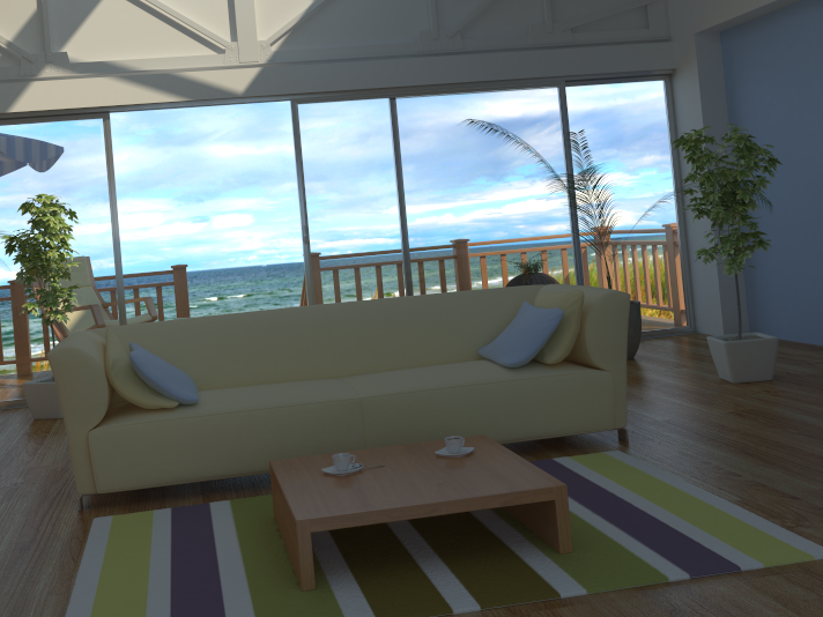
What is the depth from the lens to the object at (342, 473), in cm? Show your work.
Edge pixels: (323, 473), (364, 467)
Physical size parallel to the image plane ≈ 13.7 cm
Size in pixels = √((364 − 323)² + (473 − 467)²) = 41 px
Focal length ≈ 1030 px
Distance = focal length × physical size / size in pixels = 1030 × 13.7 / 41 = 344.2 cm
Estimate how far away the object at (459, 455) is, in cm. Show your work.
Edge pixels: (434, 453), (474, 450)
Physical size parallel to the image plane ≈ 13.6 cm
Size in pixels = √((474 − 434)² + (453 − 450)²) = 40 px
Distance = focal length × physical size / size in pixels = 1030 × 13.6 / 40 = 350.2 cm
